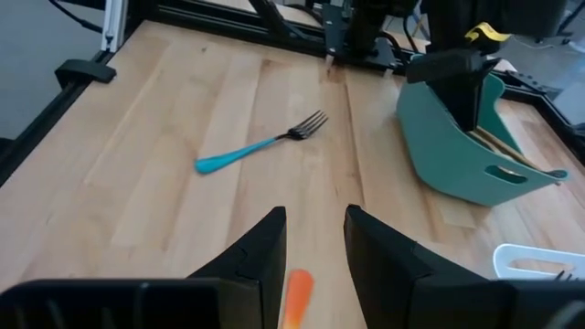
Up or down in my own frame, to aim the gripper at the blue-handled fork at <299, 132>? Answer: Down
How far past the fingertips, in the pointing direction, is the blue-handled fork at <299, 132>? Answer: 26.3 cm
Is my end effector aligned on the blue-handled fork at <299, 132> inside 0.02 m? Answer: No
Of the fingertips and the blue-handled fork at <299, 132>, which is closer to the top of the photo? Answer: The blue-handled fork at <299, 132>
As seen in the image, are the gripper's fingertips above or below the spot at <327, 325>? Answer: Above
